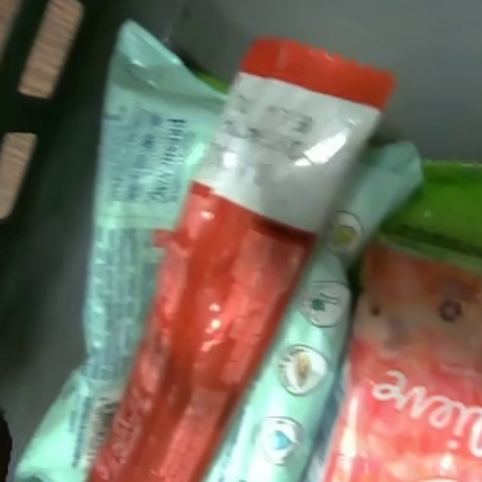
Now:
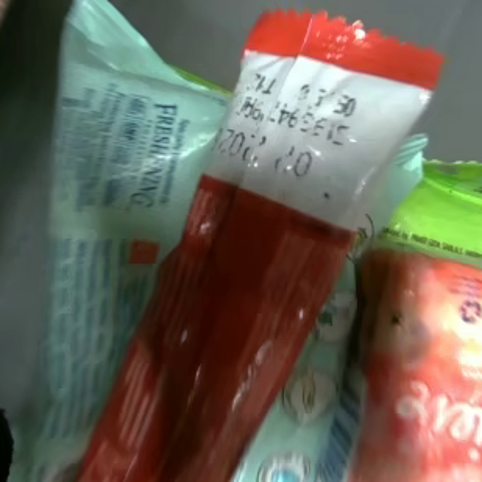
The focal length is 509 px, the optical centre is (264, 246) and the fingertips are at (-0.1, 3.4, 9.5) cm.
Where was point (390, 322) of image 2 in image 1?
[371, 313]
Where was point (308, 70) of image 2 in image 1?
[276, 92]
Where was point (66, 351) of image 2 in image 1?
[102, 312]
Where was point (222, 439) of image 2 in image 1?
[206, 396]
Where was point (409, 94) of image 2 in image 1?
[360, 112]
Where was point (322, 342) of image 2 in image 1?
[314, 325]
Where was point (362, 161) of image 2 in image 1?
[315, 172]
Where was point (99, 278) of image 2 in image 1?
[127, 257]
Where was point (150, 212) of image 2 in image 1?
[165, 207]
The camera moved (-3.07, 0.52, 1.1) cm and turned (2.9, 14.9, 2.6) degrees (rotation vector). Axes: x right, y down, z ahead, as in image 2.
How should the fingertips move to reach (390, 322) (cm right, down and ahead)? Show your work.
Same point in image 1: (371, 313)
Lens distortion: small
With the camera's turn undone = (371, 313) rotated by (-2.9, -14.9, -2.6) degrees = (241, 336)
Parallax in x = 241 − 390 = -149 px
Pixels from centre = 241 − 264 = -23 px
Depth = (focal length × move right − pixels from centre × move ahead) ÷ parallax = (509 × (-3.07) − (-23) × 1.1) ÷ (-149) = (-1562.63 − (-25.3)) ÷ (-149) = -1537.33 ÷ (-149) = 10.3 cm
Right of the camera = (x − centre x) × depth ÷ focal length = (390 − 264) × 10.3 ÷ 509 = 2.5 cm
Down from the camera = (y − centre y) × depth ÷ focal length = (322 − 246) × 10.3 ÷ 509 = 1.5 cm
Offset = (right, down, depth) − fingertips = (2.5, 1.5, 10.3) − (-0.1, 3.4, 9.5) = (2.6, -1.9, 0.8) cm
Between the fingers? no
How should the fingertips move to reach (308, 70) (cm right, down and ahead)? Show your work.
Same point in image 1: (276, 92)
Lens distortion: small
With the camera's turn undone = (276, 92) rotated by (-2.9, -14.9, -2.6) degrees = (135, 118)
Parallax in x = 135 − 308 = -173 px
Pixels from centre = 135 − 264 = -129 px
Depth = (focal length × move right − pixels from centre × move ahead) ÷ parallax = (509 × (-3.07) − (-129) × 1.1) ÷ (-173) = (-1562.63 − (-141.9)) ÷ (-173) = -1420.73 ÷ (-173) = 8.2 cm
Right of the camera = (x − centre x) × depth ÷ focal length = (308 − 264) × 8.2 ÷ 509 = 0.7 cm
Down from the camera = (y − centre y) × depth ÷ focal length = (70 − 246) × 8.2 ÷ 509 = -2.8 cm
Offset = (right, down, depth) − fingertips = (0.7, -2.8, 8.2) − (-0.1, 3.4, 9.5) = (0.8, -6.2, -1.3) cm
Between the fingers? no
